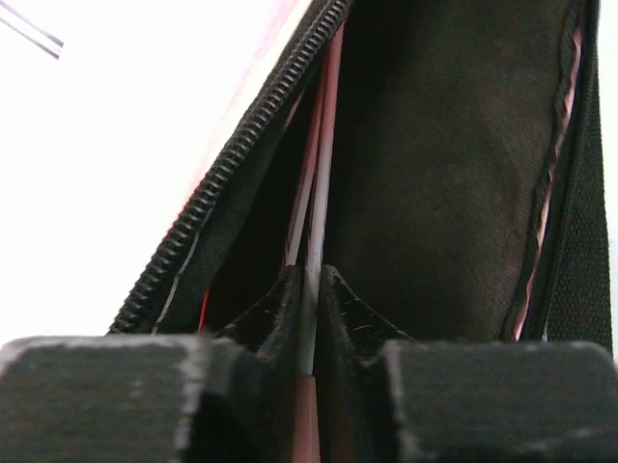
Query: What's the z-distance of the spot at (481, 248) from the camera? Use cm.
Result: Somewhere near 15.3 cm.
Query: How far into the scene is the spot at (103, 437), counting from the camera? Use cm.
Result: The depth is 3.0 cm.
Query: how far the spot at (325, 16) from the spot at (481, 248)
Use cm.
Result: About 10.4 cm.
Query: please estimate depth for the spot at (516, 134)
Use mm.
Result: Close to 160 mm.
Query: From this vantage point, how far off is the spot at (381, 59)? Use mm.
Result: About 174 mm.
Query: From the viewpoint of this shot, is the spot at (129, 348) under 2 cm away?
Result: No.
